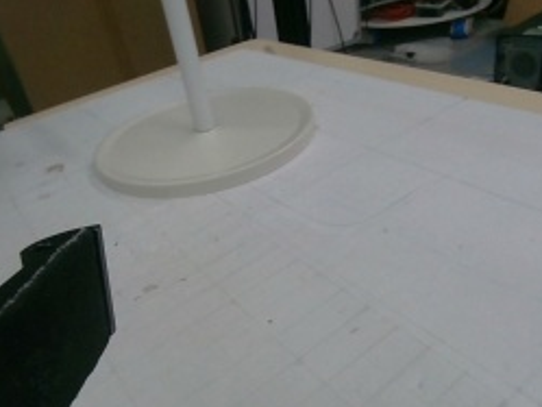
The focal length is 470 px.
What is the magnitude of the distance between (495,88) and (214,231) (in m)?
0.32

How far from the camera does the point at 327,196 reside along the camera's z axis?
1.109 ft

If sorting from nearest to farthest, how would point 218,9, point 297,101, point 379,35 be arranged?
point 297,101
point 218,9
point 379,35

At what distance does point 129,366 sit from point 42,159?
1.059 ft

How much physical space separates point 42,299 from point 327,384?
16.2cm

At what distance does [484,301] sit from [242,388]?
12.6cm

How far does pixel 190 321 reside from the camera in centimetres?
25.6

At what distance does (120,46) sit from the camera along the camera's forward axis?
188.1cm

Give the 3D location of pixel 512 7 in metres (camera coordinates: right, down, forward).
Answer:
(1.230, -0.996, 2.398)

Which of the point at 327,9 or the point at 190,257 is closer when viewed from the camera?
the point at 190,257

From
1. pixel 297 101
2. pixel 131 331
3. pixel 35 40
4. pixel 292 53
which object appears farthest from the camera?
pixel 35 40

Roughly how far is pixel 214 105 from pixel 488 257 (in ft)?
1.10

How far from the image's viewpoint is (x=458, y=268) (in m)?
0.25

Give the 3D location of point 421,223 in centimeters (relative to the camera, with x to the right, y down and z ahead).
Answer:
(9.5, 1.2, 29.5)

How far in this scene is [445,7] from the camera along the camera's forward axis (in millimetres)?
2723

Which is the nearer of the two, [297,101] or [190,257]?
[190,257]

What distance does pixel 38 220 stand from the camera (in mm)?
380

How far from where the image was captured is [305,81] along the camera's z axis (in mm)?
561

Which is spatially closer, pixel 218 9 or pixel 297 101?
pixel 297 101

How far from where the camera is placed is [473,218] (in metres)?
0.29

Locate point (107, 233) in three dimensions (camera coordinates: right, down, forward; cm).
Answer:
(-11.8, 2.2, 34.5)

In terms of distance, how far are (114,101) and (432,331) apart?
51.6 centimetres

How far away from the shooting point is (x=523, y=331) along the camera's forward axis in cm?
21.2
